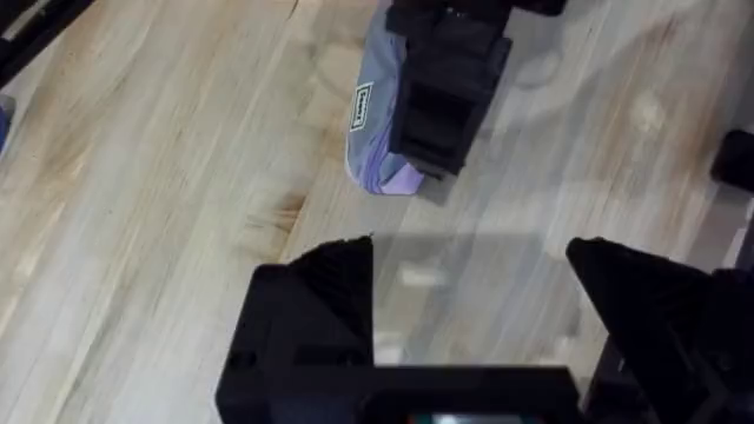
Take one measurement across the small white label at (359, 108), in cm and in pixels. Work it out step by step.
Physical size ≈ 3.9 cm
Edge pixels: (356, 130), (364, 83)
Size in pixels = √((364 − 356)² + (130 − 83)²) = 48 px
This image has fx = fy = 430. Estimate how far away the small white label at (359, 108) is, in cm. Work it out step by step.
Distance = focal length × physical size ÷ size in pixels = 430 × 3.9 ÷ 48 = 34.9 cm
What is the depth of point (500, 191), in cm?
38.3
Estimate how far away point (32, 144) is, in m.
0.45
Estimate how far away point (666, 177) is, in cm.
36.8
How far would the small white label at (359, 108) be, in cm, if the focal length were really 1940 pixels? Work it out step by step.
Distance = focal length × physical size ÷ size in pixels = 1940 × 3.9 ÷ 48 = 157.6 cm
